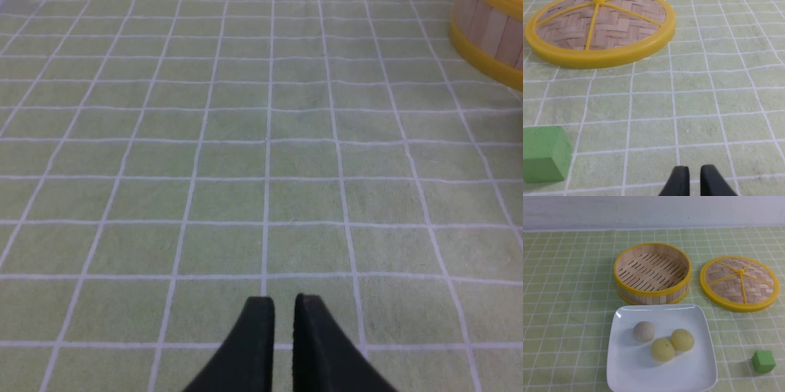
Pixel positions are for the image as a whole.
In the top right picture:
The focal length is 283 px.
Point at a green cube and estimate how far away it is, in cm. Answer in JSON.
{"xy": [540, 153], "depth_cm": 22.7}
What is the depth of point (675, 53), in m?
0.40
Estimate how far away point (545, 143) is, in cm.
23.5
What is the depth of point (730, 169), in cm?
25.6
